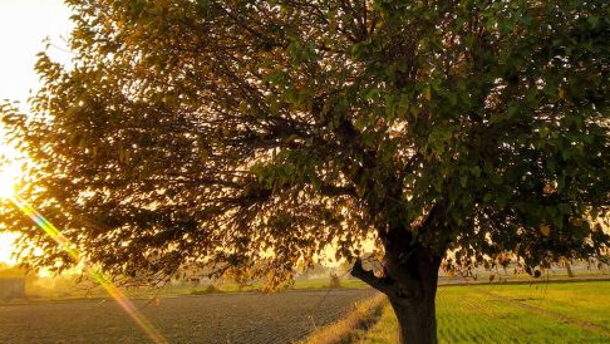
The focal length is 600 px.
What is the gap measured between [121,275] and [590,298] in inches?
2211

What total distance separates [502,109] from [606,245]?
11.4ft

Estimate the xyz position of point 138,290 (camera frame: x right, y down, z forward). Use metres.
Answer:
(-3.73, 2.66, 14.45)

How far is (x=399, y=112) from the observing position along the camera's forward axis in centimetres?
670

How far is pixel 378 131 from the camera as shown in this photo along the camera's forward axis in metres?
8.30

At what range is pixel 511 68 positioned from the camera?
6722 mm

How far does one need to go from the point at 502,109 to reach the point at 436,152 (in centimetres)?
133

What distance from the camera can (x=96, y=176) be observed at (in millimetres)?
11060

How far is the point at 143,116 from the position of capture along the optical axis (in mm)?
9949

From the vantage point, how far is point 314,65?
859cm

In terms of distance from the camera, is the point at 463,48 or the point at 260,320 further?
the point at 260,320

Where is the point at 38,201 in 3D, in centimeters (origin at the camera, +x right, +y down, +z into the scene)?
(-466, 49, 1128)

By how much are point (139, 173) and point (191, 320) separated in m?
52.8

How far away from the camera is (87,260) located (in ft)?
40.5

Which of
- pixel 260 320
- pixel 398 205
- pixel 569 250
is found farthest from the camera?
pixel 260 320

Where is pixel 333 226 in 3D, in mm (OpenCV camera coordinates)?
(602, 1115, 12539)

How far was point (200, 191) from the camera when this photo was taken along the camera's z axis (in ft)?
37.5

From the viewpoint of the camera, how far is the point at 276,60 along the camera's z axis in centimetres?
973

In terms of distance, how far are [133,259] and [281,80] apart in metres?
6.30

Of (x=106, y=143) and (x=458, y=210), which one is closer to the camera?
(x=458, y=210)

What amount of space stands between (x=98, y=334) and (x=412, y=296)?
4282cm

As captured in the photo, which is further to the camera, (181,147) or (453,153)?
(181,147)

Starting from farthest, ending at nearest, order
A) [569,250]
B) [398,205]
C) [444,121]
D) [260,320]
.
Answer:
[260,320]
[569,250]
[398,205]
[444,121]
